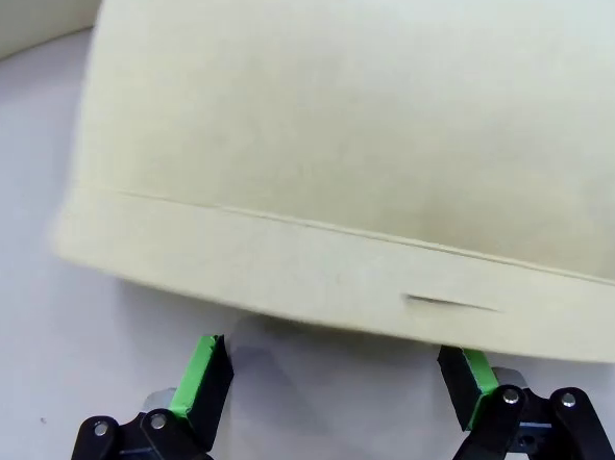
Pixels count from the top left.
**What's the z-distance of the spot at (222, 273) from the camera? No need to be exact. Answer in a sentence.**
I'd estimate 89 mm.

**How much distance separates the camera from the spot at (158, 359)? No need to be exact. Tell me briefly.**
Around 141 mm.

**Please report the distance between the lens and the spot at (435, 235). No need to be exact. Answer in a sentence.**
The depth is 90 mm.

